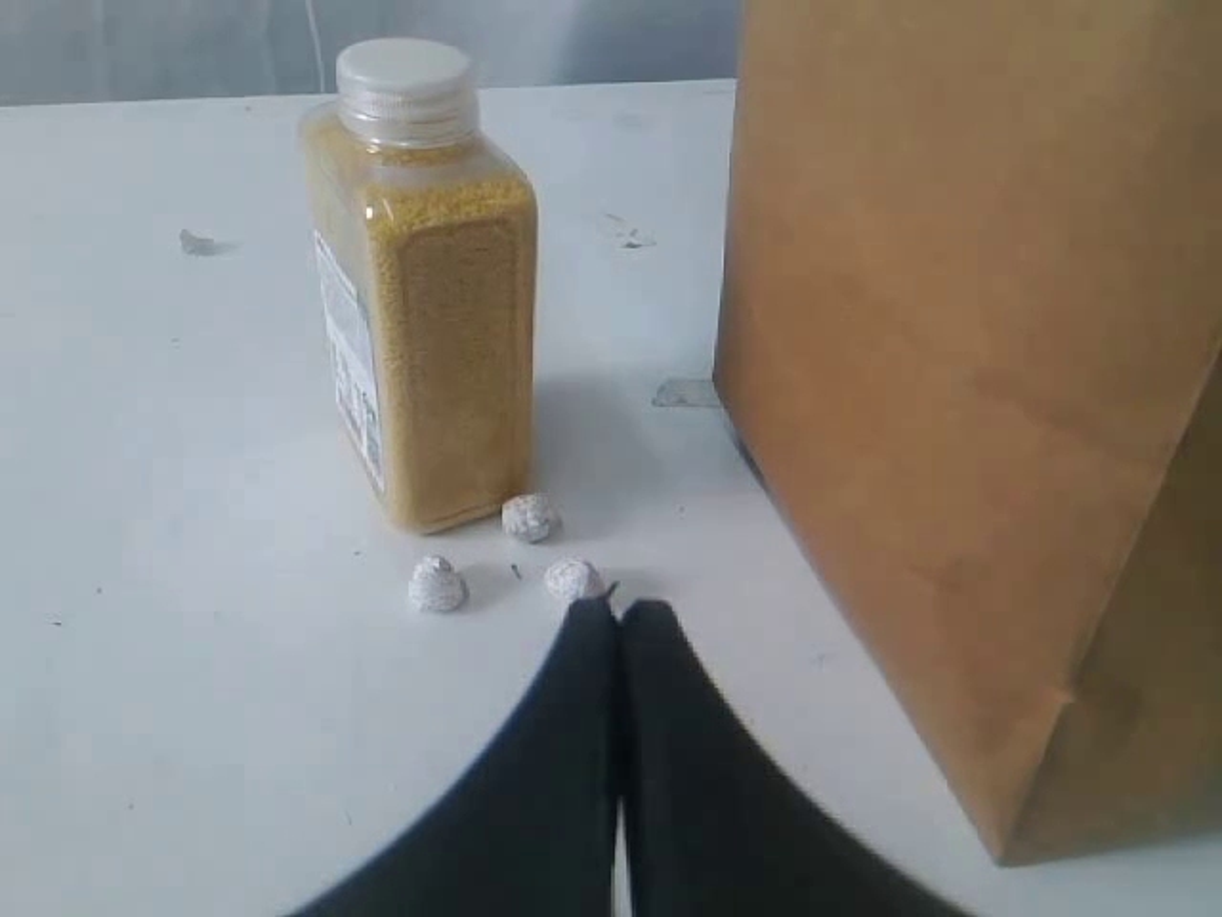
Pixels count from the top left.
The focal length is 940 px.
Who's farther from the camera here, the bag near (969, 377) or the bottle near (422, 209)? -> The bottle
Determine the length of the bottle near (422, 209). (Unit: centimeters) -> 15.9 centimeters
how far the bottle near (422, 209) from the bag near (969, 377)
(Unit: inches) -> 6.0 inches
